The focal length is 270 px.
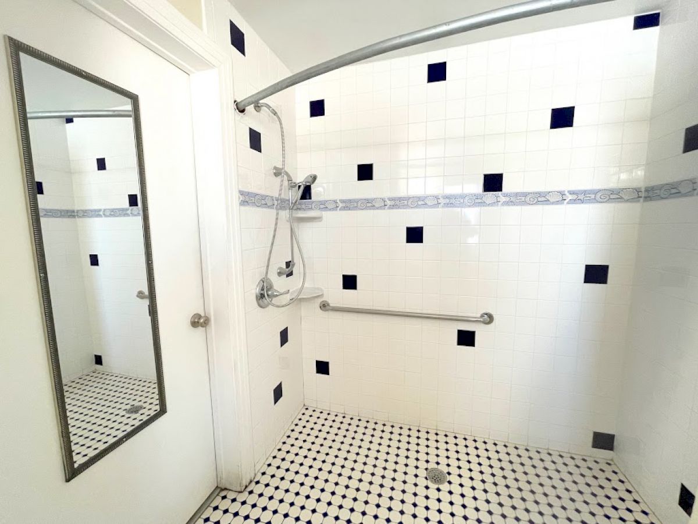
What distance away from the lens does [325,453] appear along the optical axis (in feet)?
5.00

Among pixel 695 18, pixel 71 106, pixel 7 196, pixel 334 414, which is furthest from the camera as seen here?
pixel 334 414

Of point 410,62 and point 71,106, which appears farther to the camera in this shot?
point 410,62

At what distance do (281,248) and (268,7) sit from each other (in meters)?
1.09

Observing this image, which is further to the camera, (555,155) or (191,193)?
(555,155)

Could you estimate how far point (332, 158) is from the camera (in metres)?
1.68

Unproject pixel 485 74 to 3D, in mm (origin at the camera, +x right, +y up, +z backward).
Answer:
(704, 961, -1407)

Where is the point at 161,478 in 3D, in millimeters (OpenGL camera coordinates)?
(-709, -819, -1038)

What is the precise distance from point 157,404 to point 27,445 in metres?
0.37

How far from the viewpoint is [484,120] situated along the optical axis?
1.43 meters

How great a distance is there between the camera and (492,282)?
59.5 inches

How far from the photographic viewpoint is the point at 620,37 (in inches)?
48.9

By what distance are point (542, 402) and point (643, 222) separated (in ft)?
3.38

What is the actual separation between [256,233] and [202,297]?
38 centimetres

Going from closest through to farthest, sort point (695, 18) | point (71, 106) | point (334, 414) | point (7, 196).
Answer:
point (7, 196) < point (71, 106) < point (695, 18) < point (334, 414)

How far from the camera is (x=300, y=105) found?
171 centimetres

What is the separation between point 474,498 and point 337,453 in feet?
2.28

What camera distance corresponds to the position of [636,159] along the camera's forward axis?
128cm

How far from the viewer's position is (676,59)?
1.13 meters

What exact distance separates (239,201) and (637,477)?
2.23 meters

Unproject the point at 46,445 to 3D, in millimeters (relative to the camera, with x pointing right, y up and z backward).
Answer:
(-784, -475, -709)

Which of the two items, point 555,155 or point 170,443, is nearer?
point 170,443

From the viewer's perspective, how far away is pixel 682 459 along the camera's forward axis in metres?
1.06
